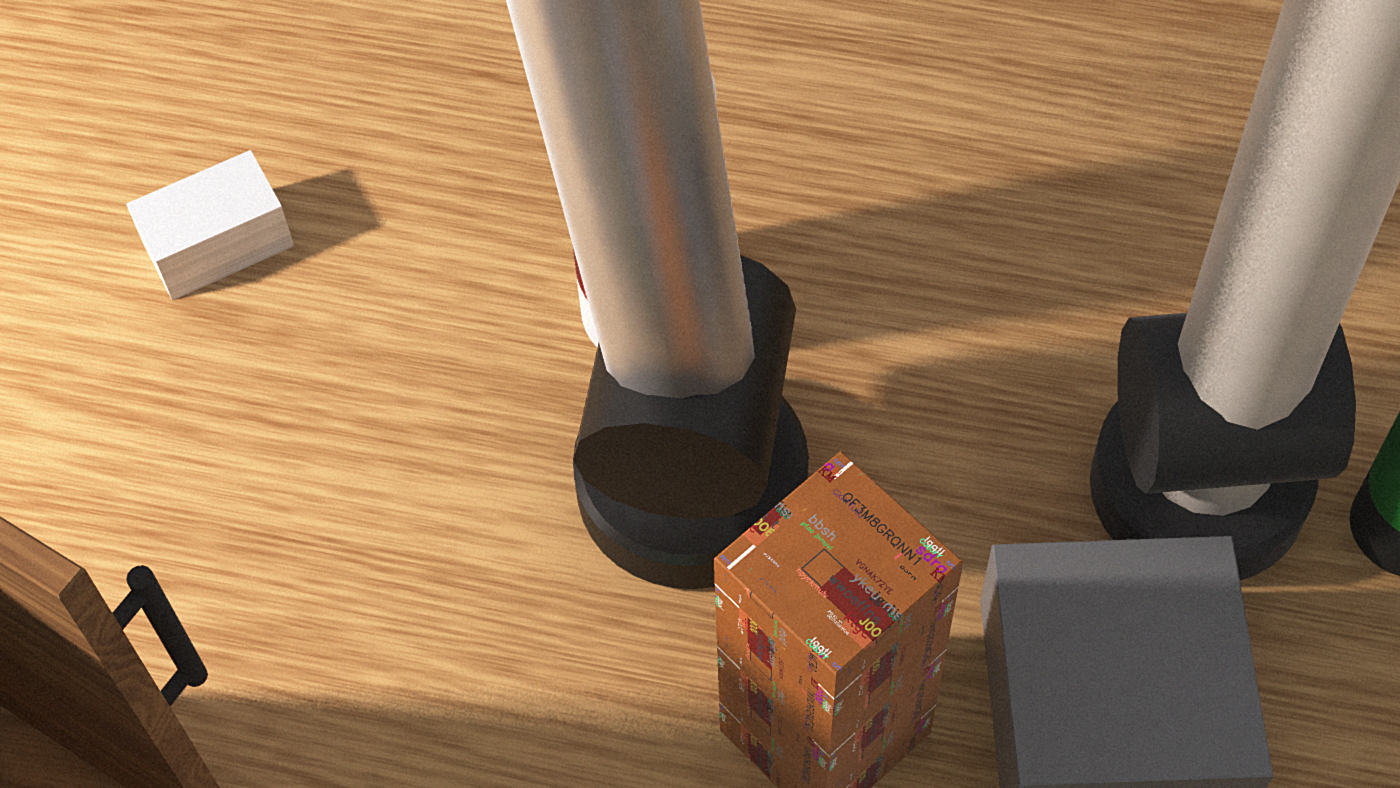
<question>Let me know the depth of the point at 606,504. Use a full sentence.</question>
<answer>The depth at the point at 606,504 is 107.6 centimeters.</answer>
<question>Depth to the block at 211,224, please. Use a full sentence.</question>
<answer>The block at 211,224 appears at a camera distance of 116.3 centimeters.</answer>
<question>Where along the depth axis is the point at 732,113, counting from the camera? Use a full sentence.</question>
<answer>The photo places the point at 732,113 at a depth of 124.1 centimeters.</answer>
